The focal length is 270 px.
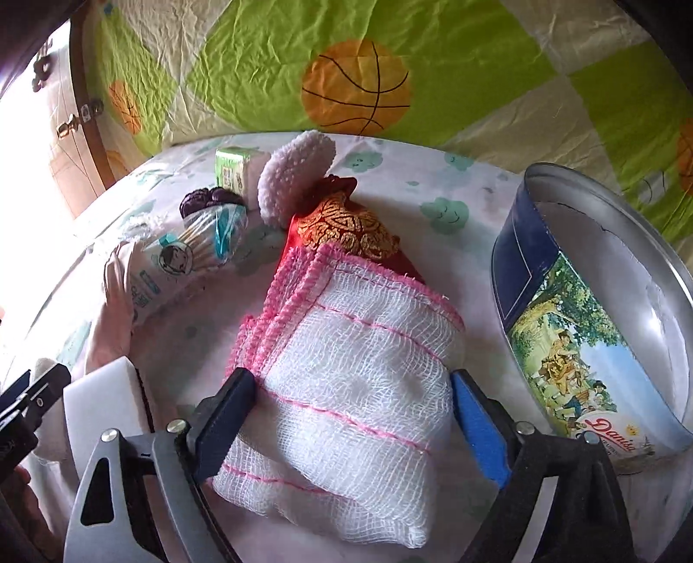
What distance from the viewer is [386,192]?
0.238 m

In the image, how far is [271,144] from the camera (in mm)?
343

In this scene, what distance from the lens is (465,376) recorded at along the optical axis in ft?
0.323

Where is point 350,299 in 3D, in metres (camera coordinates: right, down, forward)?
(0.000, 0.001, 0.118)

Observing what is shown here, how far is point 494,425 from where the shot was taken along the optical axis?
2.66 inches

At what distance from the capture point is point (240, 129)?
1.198 feet

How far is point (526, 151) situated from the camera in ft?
0.847

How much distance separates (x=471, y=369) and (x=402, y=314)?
0.182 feet

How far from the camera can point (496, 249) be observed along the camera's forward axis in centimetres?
17.2

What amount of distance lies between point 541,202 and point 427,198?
0.399 ft

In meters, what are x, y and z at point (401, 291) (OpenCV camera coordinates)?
(0.023, -0.003, 0.119)

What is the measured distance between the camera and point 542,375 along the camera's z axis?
105 mm

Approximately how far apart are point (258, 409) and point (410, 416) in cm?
6.0

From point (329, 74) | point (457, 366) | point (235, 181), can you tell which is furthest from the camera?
point (329, 74)

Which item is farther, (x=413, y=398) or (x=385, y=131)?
(x=385, y=131)

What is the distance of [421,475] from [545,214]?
0.253 metres

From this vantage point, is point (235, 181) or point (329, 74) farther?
point (329, 74)
